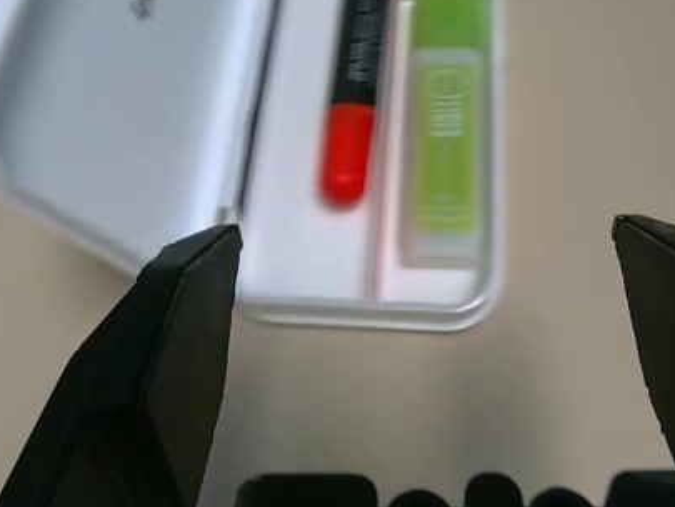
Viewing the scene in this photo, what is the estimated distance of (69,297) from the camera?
0.215 m

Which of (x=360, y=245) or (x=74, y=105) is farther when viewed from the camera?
(x=360, y=245)

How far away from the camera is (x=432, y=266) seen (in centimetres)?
20.6

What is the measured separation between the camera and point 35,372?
0.675 feet

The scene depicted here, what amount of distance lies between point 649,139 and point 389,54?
9.7 centimetres

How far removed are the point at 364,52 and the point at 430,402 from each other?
12.2 cm

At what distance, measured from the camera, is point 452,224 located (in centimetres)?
20.9

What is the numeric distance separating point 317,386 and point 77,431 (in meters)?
0.124

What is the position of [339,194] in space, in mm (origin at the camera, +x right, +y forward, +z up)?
(1, 214, 19)

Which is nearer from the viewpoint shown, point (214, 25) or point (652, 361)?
point (652, 361)

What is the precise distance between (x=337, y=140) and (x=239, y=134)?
33 mm

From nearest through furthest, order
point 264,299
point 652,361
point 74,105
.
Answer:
point 652,361 → point 74,105 → point 264,299

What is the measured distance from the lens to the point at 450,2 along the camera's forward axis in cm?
24.0

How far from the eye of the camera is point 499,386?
0.629 ft

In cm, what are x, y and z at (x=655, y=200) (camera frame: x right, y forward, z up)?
(10.5, 21.1, 1.7)

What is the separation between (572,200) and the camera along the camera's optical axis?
0.702ft

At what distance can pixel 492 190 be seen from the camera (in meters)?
0.216

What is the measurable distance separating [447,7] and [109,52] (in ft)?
0.412

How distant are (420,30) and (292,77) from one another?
1.97 inches

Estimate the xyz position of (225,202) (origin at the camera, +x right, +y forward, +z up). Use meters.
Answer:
(-0.036, 0.214, 0.016)

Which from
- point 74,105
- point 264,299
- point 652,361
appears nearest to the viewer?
point 652,361

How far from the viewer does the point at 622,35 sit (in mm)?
240
